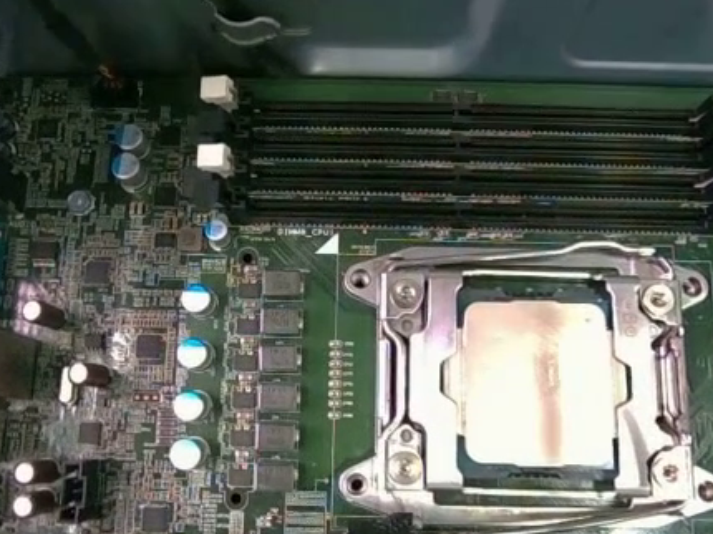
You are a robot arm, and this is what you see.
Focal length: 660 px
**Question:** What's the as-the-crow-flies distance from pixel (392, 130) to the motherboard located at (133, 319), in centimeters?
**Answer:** 9 cm.

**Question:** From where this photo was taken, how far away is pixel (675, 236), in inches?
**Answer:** 8 in.

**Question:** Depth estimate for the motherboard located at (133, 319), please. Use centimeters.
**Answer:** 18 cm.

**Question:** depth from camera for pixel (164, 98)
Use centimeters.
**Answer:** 20 cm.

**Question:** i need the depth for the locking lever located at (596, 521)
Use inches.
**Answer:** 7 in.

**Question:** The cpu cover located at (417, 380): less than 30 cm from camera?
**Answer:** Yep.

